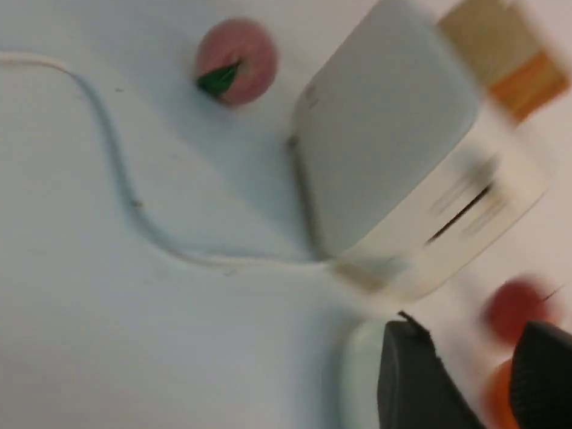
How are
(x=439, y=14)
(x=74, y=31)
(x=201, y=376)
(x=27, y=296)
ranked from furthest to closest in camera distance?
(x=439, y=14) → (x=74, y=31) → (x=201, y=376) → (x=27, y=296)

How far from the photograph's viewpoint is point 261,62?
0.513 m

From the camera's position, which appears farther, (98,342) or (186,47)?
(186,47)

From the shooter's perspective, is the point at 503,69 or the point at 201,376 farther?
the point at 503,69

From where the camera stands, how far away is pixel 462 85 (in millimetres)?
403

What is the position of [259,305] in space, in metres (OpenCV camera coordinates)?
(-0.018, 0.065, 0.384)

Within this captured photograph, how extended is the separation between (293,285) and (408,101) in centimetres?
17.0

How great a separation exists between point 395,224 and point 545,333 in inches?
12.24

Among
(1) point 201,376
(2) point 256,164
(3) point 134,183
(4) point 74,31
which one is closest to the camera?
(1) point 201,376

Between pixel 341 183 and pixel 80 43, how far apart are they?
23.4 centimetres

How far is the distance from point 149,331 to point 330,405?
153mm

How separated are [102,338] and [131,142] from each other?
0.172 meters

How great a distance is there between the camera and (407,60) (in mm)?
453

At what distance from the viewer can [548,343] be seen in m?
0.107

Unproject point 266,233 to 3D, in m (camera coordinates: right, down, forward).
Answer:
(-0.017, 0.016, 0.456)

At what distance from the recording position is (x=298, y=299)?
0.429m

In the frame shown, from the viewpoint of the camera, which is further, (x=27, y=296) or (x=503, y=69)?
(x=503, y=69)

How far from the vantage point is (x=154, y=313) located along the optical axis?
0.967 ft

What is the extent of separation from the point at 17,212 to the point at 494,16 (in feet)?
1.347

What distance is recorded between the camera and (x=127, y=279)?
0.294 m

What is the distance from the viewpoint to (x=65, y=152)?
32.4 centimetres

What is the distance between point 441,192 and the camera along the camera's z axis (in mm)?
407

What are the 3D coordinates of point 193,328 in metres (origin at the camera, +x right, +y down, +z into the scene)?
(-0.053, 0.066, 0.313)
